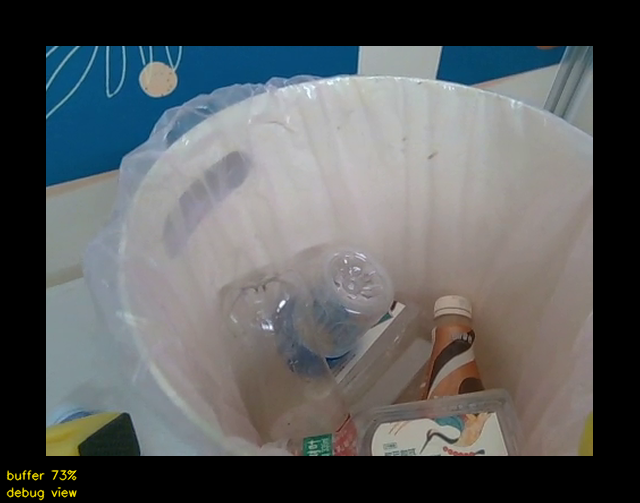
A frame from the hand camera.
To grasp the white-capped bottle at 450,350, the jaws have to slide right.
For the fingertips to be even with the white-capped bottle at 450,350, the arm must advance 22.6 centimeters.
